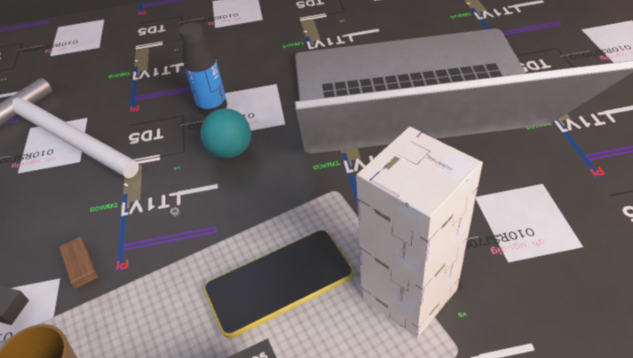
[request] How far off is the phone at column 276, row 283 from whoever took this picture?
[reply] Somewhere near 592 mm.
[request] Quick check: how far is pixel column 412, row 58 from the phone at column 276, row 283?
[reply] 439 mm or so.
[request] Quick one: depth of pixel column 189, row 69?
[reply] It's about 751 mm away.
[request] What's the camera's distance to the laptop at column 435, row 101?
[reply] Approximately 559 mm.
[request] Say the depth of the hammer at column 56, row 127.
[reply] The depth is 784 mm.
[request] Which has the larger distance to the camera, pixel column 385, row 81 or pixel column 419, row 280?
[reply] Pixel column 385, row 81 is farther.
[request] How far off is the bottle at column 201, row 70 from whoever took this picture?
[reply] Its depth is about 750 mm.
